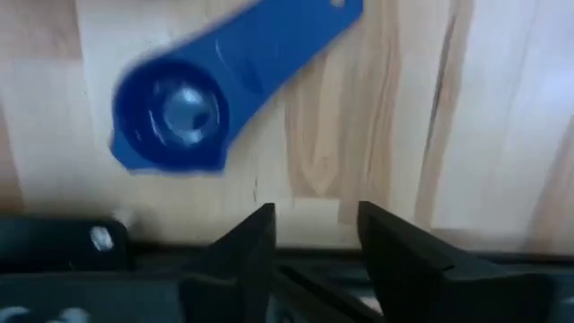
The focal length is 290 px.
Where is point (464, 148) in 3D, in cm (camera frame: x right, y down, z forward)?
(9.7, -0.9, 16.1)

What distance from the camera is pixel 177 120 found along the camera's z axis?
14.0 centimetres

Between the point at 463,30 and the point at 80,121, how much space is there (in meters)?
0.202

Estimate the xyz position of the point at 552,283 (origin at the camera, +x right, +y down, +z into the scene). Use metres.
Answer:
(0.032, 0.015, 0.035)

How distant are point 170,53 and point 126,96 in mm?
29

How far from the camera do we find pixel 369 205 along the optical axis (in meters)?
0.103

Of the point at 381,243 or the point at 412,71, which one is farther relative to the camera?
the point at 412,71

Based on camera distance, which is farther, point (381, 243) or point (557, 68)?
point (557, 68)

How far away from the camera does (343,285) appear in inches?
6.46

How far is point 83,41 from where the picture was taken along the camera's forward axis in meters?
0.141

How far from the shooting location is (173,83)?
0.134 metres

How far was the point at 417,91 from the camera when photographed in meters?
0.152

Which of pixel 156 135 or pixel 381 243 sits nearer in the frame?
pixel 381 243

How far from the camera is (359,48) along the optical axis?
0.145 meters

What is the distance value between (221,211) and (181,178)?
0.029 meters

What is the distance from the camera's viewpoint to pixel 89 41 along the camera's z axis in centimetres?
14.1

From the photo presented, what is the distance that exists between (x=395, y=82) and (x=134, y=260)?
169 mm
